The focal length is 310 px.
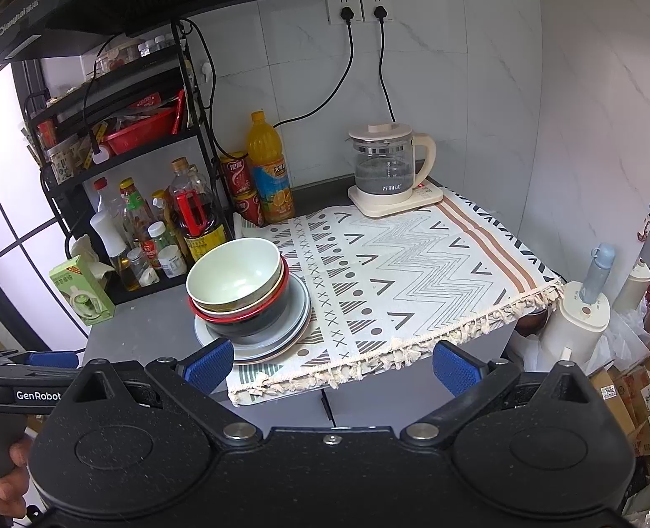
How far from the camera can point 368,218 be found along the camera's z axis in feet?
2.419

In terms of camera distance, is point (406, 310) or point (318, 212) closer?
point (406, 310)

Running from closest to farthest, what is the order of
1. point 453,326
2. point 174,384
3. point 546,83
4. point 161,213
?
point 174,384, point 453,326, point 161,213, point 546,83

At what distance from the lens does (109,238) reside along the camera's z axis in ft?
1.844

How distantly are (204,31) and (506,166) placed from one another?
3.600 feet

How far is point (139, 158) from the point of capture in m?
0.639

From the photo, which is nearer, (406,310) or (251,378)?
(251,378)

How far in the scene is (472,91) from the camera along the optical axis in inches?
30.86

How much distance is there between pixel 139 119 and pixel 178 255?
313mm

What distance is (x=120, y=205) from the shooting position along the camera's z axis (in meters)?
0.636

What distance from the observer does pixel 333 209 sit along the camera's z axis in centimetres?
78.5

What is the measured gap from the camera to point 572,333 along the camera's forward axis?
703mm

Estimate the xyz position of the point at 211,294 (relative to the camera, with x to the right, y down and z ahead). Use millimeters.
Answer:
(-185, 49, 479)

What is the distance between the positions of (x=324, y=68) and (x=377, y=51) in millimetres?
151

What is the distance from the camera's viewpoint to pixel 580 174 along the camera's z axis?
802 mm

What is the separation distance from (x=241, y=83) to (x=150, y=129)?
0.832 ft

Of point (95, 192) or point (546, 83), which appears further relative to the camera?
point (546, 83)

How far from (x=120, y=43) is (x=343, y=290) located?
748 millimetres

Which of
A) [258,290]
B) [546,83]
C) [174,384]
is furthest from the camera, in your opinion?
[546,83]

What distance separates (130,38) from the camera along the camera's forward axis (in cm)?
45.0

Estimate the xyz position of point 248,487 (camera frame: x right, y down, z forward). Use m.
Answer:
(-0.013, 0.037, 0.041)

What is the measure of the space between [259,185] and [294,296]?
0.343 meters

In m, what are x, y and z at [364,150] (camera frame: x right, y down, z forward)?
(0.089, -0.259, 0.671)
